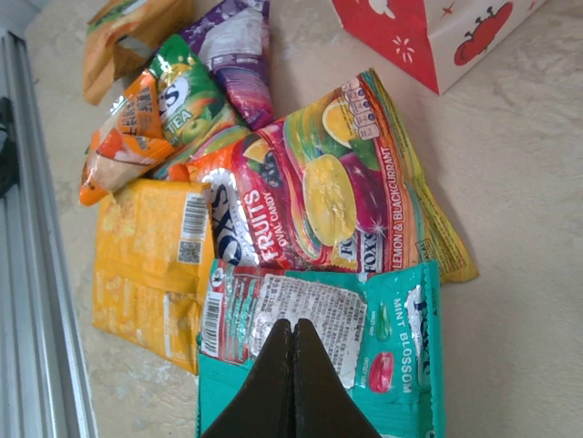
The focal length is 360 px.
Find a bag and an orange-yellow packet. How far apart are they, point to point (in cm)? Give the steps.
Bag: pixel (126, 31), depth ≈ 34.9 cm
Orange-yellow packet: pixel (155, 253), depth ≈ 24.8 cm
Offset in the image plane ≈ 21.7 cm
Depth offset = 34.9 - 24.8 = 10.1 cm
Distance = √(offset in the image plane² + depth offset²) = √(21.7² + 10.1²) = 23.9 cm
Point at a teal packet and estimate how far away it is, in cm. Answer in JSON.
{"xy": [377, 323], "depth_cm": 16.5}
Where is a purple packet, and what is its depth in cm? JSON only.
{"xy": [230, 38], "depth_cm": 30.1}
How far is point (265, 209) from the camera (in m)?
0.224
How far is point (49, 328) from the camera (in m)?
0.355
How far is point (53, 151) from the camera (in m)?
0.455
